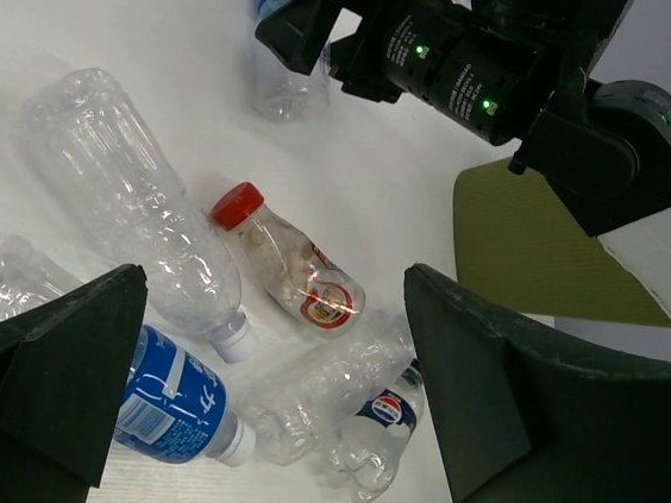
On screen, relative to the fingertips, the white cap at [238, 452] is lower.
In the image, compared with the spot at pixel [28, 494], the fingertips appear higher.
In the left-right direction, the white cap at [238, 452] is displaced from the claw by 32 millimetres to the left.
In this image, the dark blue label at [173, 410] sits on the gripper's left.
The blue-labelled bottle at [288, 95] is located 283 millimetres from the end effector's fingertips.
